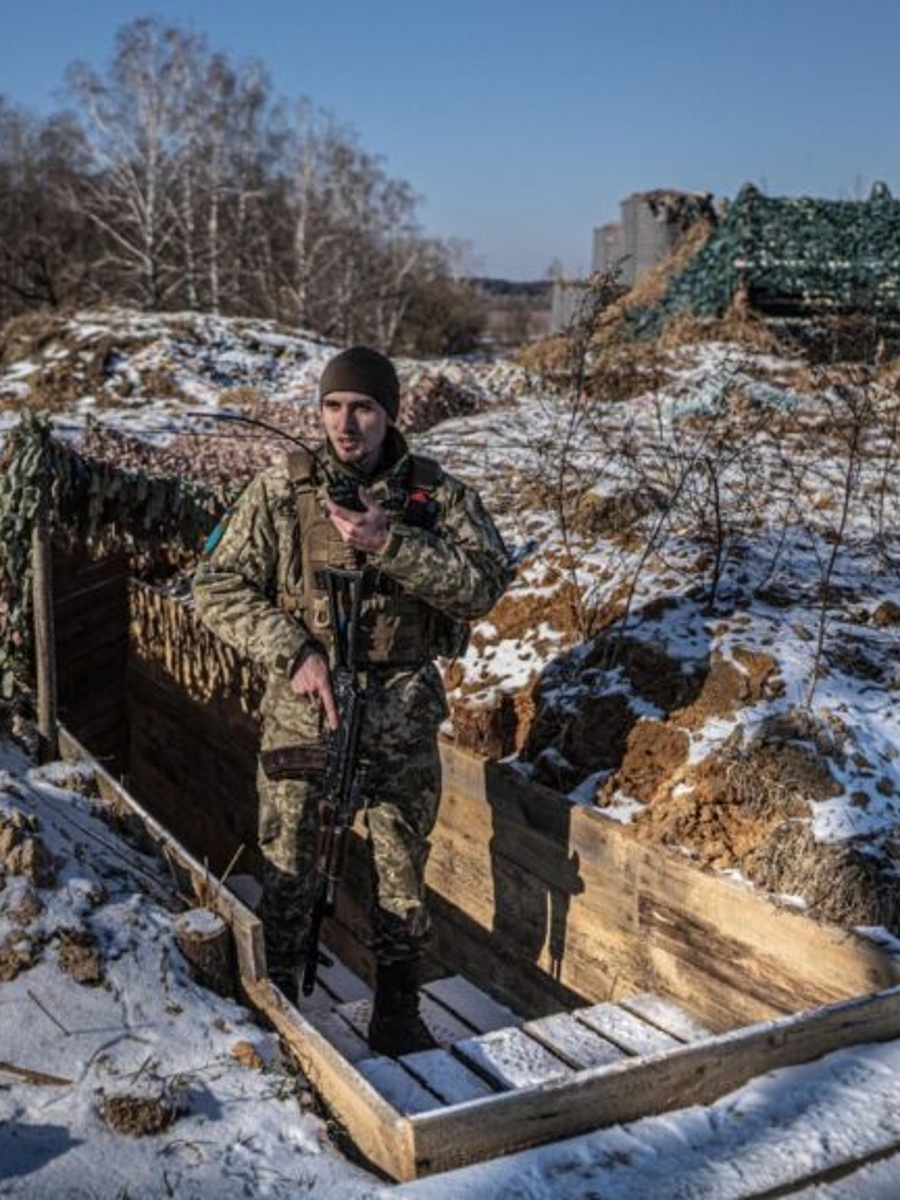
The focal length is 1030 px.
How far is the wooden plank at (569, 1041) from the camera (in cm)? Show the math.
Edges: (523, 1024), (627, 1056)
True span ≈ 33.3 cm
Span in the image = √((627 − 523)² + (1056 − 1024)²) = 109 px
Depth = focal length × true span ÷ span in the image = 1030 × 33.3 ÷ 109 = 314.7 cm
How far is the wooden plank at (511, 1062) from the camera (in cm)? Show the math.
Edges: (451, 1047), (572, 1070)
True span ≈ 36.2 cm
Span in the image = √((572 − 451)² + (1070 − 1047)²) = 123 px
Depth = focal length × true span ÷ span in the image = 1030 × 36.2 ÷ 123 = 303.1 cm
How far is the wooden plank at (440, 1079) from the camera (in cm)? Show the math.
Edges: (399, 1061), (493, 1093)
True span ≈ 28.3 cm
Span in the image = √((493 − 399)² + (1093 − 1061)²) = 99 px
Depth = focal length × true span ÷ span in the image = 1030 × 28.3 ÷ 99 = 294.4 cm
